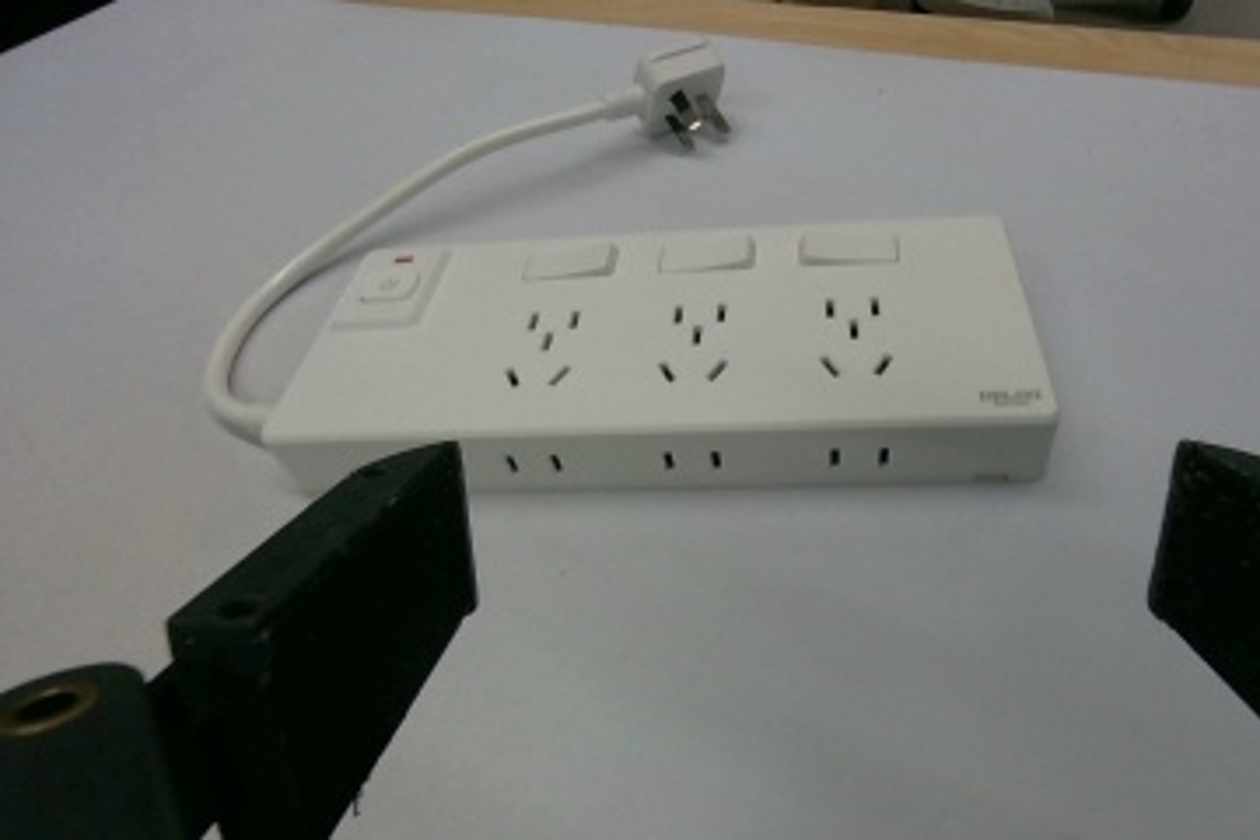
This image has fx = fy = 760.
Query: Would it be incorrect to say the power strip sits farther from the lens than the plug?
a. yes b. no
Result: a.
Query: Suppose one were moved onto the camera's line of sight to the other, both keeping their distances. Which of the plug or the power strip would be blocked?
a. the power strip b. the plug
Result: b.
